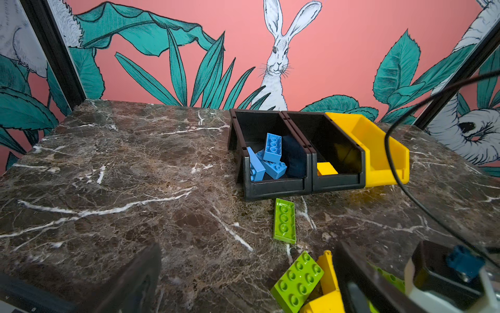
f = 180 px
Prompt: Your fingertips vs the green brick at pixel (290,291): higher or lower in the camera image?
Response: Higher

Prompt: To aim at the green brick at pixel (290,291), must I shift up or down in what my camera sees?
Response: Down

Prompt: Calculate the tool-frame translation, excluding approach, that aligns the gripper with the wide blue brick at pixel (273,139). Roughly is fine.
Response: 0.06 m right and 0.06 m down

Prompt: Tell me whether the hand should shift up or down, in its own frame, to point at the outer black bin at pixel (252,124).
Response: Down

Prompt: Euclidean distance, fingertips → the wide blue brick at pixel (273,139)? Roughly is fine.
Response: 0.29 m

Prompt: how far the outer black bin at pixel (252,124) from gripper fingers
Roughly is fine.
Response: 0.32 m

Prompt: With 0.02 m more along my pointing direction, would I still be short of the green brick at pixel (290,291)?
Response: Yes

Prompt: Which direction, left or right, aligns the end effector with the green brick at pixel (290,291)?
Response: Right

